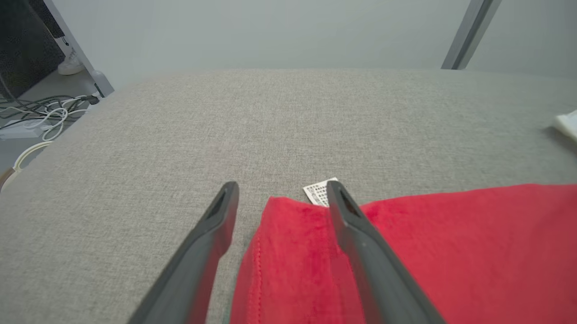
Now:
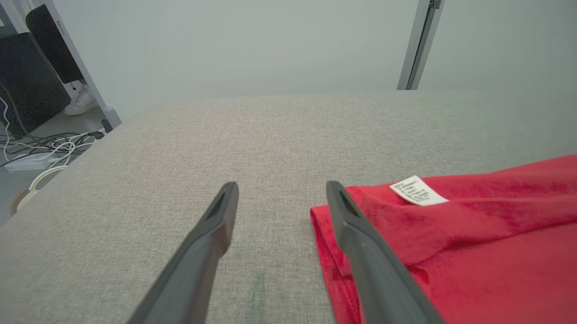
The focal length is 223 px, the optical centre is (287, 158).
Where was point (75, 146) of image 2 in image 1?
[68, 112]
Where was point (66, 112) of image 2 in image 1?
[59, 71]
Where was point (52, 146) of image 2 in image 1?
[44, 112]
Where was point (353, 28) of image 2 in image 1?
out of view
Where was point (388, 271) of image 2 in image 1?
on the gripper
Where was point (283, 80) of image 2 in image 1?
[303, 48]
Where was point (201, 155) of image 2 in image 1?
[193, 179]
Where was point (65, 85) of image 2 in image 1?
[57, 40]
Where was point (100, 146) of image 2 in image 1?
[63, 144]
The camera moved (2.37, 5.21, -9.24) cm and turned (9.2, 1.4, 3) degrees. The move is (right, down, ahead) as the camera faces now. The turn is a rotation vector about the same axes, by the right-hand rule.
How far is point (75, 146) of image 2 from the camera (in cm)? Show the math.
In image 1: (68, 112)
Lens distortion: too large to triangulate
Depth by eye ≈ 96.5 cm
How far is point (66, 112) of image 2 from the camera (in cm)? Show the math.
In image 1: (59, 71)
Lens distortion: too large to triangulate
Depth by eye ≈ 128.5 cm
